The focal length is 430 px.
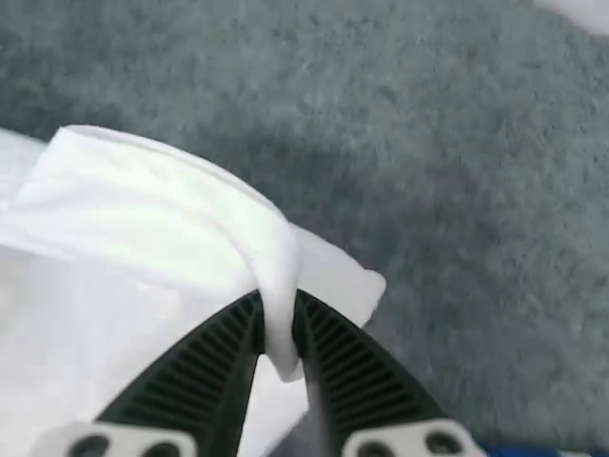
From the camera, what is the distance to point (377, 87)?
24.3 centimetres

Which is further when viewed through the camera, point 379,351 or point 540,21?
point 540,21

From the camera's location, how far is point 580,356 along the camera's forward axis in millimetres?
250

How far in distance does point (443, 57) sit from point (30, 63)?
22.1cm

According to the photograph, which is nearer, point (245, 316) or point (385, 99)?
point (245, 316)

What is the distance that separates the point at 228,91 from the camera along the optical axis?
230mm

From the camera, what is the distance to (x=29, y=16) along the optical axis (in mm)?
218

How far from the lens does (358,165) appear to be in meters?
0.238

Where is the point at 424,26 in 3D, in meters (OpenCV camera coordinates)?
(0.072, -0.114, 0.251)

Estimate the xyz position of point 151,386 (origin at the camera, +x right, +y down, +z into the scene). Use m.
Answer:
(-0.030, 0.033, 0.088)

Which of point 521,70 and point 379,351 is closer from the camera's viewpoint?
point 379,351

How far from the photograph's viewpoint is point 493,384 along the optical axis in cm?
24.0

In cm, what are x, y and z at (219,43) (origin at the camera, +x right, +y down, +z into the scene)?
(-4.3, -9.7, 23.2)

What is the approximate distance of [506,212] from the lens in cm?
25.0

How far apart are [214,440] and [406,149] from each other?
19.9 centimetres

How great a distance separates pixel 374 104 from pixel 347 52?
0.032m

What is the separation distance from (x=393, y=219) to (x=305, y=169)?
0.056 meters

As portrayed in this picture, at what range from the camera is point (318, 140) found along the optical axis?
0.236 metres

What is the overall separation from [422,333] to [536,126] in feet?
0.459

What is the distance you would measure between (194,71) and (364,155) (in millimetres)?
101

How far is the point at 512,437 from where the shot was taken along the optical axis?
0.785ft
